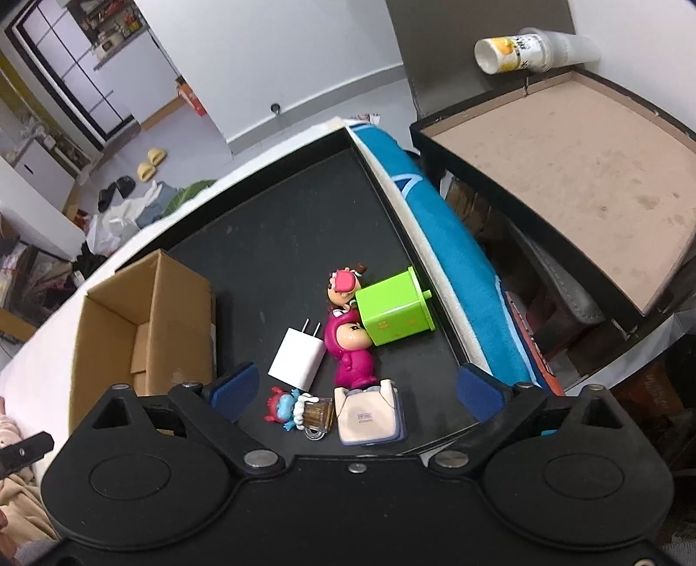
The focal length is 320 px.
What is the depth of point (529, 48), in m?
0.359
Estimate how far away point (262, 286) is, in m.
0.340
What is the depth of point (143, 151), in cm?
176.6
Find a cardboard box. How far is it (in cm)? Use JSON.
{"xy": [138, 305], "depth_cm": 33.6}
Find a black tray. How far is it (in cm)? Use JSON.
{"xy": [266, 242], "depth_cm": 36.4}
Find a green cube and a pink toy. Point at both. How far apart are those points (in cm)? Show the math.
Green cube: pixel (392, 307), depth ≈ 23.6 cm
Pink toy: pixel (346, 341), depth ≈ 25.2 cm
Difference in the image plane ≈ 4.4 cm
Depth difference = 25.2 - 23.6 = 1.6 cm
Total distance = √(difference in the image plane² + depth difference²) = √(4.4² + 1.6²) = 4.7 cm
